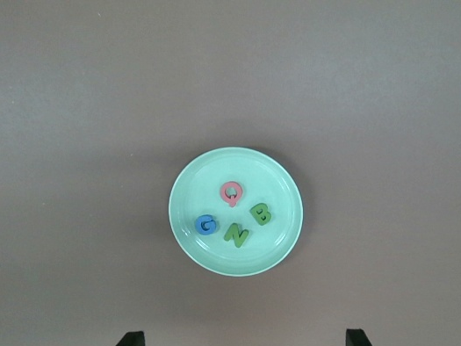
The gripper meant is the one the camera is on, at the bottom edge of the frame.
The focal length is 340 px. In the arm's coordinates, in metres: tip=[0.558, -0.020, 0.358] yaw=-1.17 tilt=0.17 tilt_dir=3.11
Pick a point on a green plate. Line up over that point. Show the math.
Green plate: pixel (267, 212)
Where the gripper would land: (275, 187)
Offset right in the picture: about -0.013 m
Offset up in the picture: about -0.038 m
Picture right, in the arm's axes = (cos(yaw), sin(yaw)) = (cos(-1.17), sin(-1.17)) = (0.390, -0.921)
Picture up, in the arm's axes = (-sin(yaw), cos(yaw)) = (0.921, 0.390)
Move = offset right * picture right + offset up * picture up = -0.013 * (0.390, -0.921) + (-0.038) * (0.921, 0.390) = (-0.040, -0.003) m
Target = tip + move = (0.558, -0.020) + (-0.040, -0.003) = (0.518, -0.023) m
Length of the move = sqrt((-0.040)^2 + (-0.003)^2) = 0.040 m
Lined up to begin with (within 0.02 m)? 0.040 >= 0.02, so no
